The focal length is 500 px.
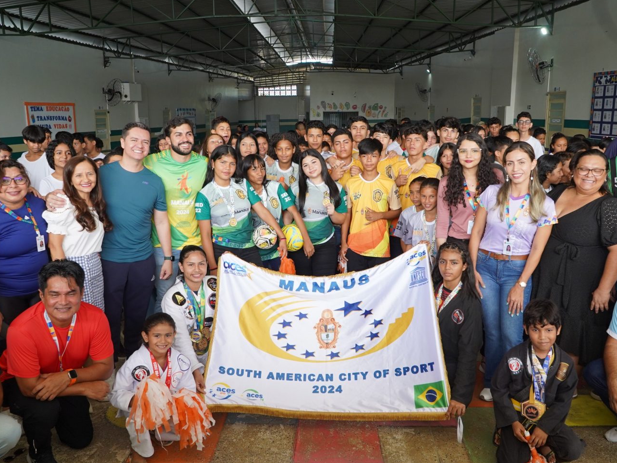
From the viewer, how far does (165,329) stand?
8.65 feet

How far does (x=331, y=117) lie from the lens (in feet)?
69.2

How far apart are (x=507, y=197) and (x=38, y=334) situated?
2.67m

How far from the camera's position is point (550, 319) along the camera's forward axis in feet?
7.80

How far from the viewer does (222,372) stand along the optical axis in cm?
277

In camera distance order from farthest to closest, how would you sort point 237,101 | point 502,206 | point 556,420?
point 237,101 > point 502,206 > point 556,420

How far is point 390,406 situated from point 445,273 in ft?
2.61

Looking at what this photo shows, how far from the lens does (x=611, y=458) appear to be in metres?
2.50

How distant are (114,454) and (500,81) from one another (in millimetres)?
12946

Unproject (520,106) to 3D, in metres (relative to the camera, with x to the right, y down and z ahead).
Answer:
(5.13, -3.02, 11.92)

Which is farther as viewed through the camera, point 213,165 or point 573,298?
point 213,165

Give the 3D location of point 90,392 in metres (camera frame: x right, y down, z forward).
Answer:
(-1.11, 0.82, 2.54)

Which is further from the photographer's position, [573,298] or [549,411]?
[573,298]

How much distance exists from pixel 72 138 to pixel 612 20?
861 centimetres

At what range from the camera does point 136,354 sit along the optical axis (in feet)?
8.68

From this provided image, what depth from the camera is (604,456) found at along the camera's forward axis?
2.52m

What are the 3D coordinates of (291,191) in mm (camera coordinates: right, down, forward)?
(-136, -326, 4028)

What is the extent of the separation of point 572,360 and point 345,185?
2.20 meters

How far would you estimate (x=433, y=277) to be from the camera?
9.90 ft

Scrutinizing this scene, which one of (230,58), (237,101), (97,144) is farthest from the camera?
(237,101)

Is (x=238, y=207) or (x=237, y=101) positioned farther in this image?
(x=237, y=101)

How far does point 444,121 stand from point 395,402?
3.47 metres

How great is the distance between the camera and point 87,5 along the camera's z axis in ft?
34.7
